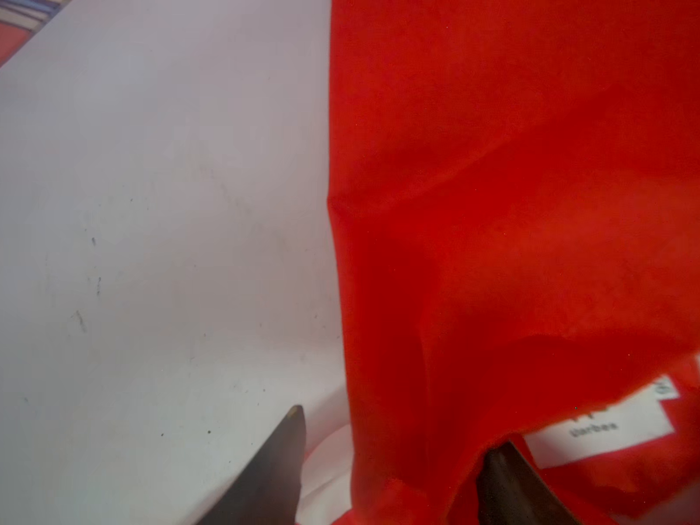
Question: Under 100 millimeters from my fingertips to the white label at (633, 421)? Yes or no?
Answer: Yes

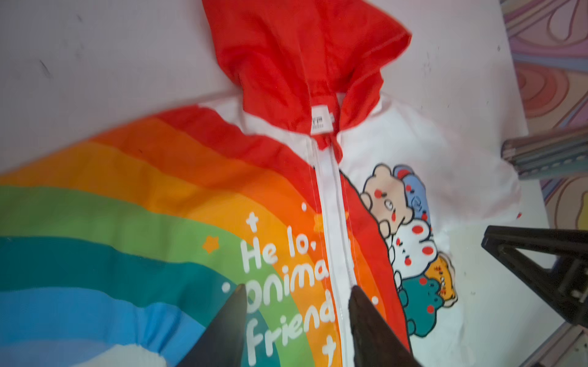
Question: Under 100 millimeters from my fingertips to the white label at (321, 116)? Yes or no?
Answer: No

